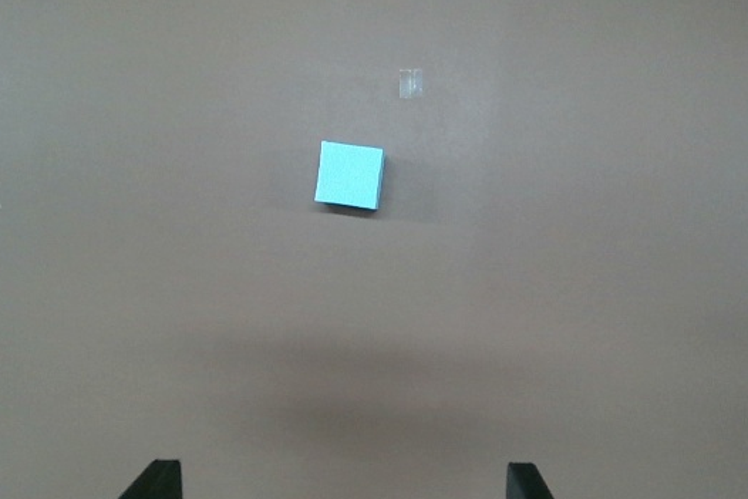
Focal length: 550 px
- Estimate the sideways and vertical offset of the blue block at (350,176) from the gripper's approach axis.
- 2.2 centimeters to the left / 11.6 centimeters up
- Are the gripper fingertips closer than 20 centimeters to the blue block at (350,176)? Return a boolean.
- False
